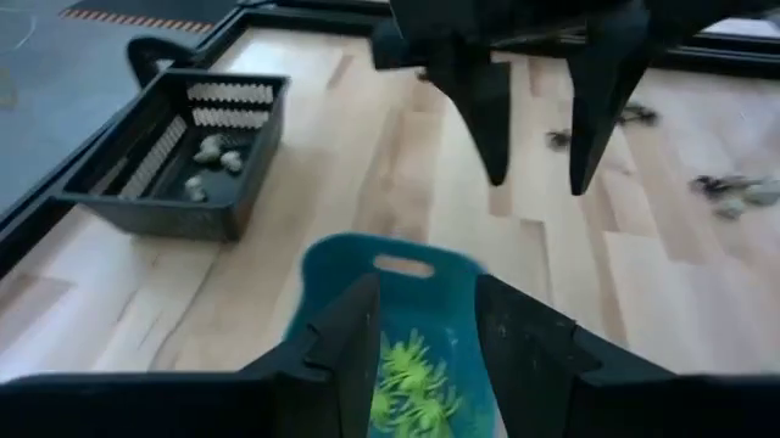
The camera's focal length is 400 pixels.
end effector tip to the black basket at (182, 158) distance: 30.3 cm.
